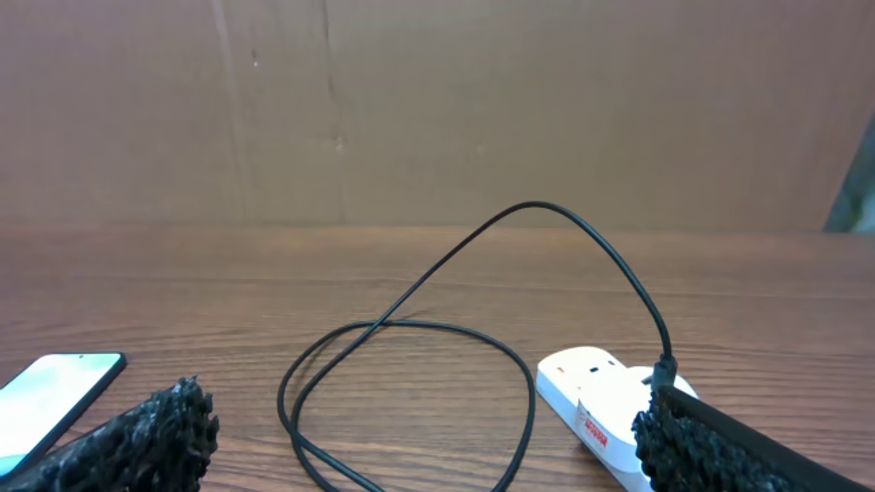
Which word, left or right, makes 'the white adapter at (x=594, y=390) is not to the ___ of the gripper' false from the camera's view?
right
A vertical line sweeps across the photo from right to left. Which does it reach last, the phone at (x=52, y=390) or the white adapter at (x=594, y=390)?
the phone
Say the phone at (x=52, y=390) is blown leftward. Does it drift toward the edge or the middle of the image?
the edge
